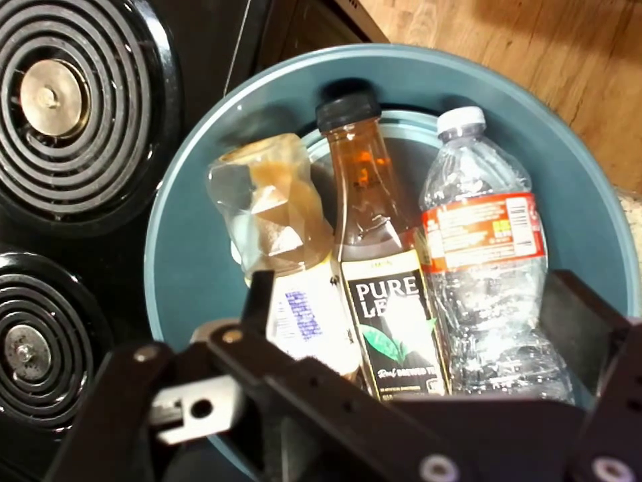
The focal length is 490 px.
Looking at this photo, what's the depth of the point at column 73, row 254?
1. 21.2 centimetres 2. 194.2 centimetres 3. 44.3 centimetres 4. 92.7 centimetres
3.
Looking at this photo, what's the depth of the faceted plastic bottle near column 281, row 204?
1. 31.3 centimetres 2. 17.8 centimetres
1.
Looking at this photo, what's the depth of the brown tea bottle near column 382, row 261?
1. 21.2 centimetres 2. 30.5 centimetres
2.
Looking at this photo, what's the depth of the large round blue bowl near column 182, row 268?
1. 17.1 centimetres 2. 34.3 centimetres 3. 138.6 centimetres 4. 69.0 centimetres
2.
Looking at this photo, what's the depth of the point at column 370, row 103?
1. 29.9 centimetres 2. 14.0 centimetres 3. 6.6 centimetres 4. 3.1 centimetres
1.
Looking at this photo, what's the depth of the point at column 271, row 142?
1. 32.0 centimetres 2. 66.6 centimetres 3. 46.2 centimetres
1.
